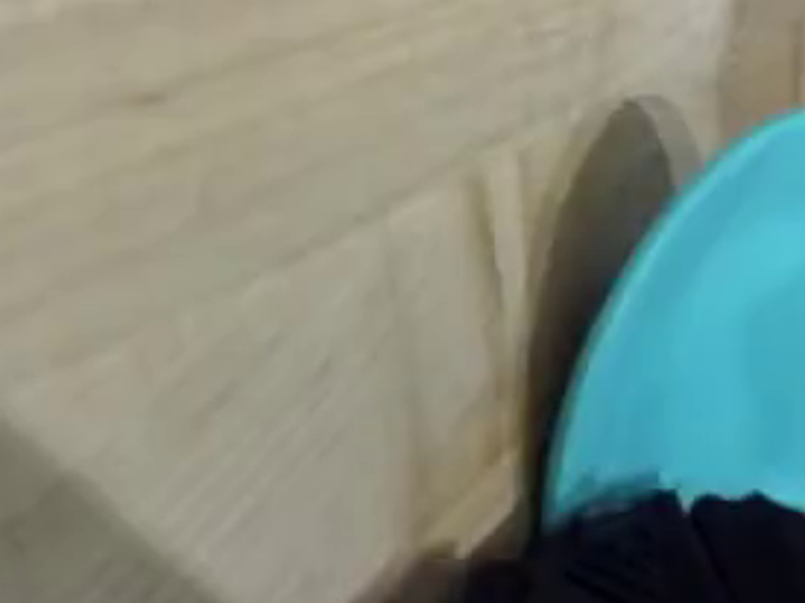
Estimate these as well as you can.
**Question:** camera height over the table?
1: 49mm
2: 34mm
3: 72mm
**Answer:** 3

